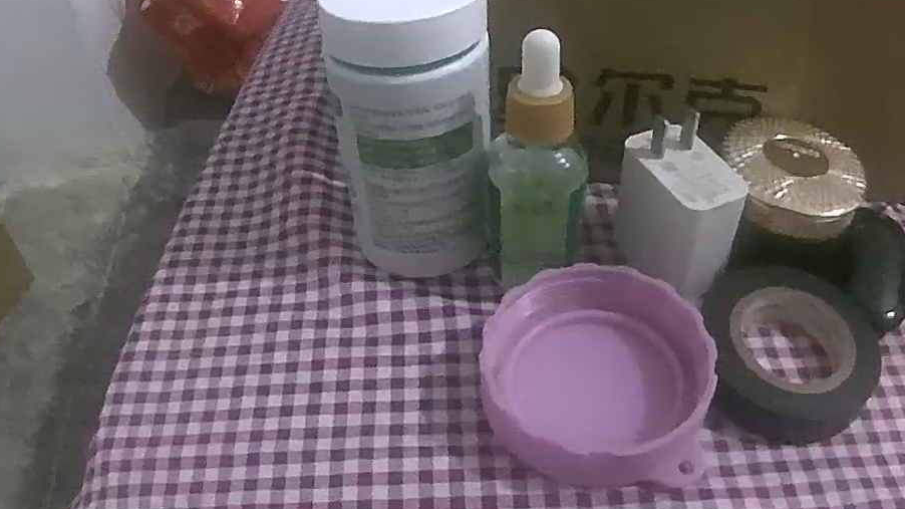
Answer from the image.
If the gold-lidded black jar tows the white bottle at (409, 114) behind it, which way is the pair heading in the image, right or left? right
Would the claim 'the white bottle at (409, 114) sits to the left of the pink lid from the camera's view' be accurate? yes
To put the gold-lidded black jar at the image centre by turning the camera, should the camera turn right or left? right
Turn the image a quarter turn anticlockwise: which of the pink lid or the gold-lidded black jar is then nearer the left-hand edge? the gold-lidded black jar
